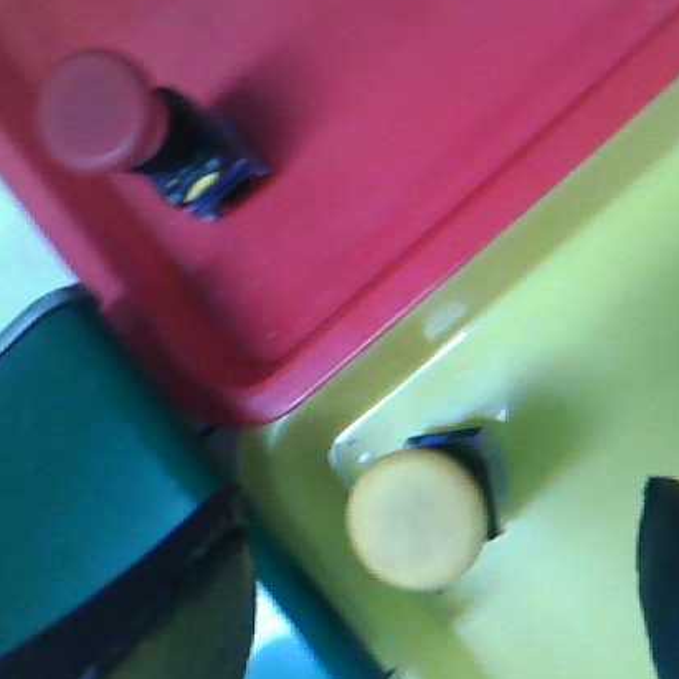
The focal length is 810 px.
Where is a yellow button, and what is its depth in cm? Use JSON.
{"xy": [417, 516], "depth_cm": 21.7}
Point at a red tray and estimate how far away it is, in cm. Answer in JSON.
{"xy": [417, 88], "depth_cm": 29.9}
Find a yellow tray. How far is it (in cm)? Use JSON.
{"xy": [633, 327], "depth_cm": 28.1}
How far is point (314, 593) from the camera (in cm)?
24.2
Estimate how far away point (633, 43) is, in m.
0.283
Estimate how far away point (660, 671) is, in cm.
10.6
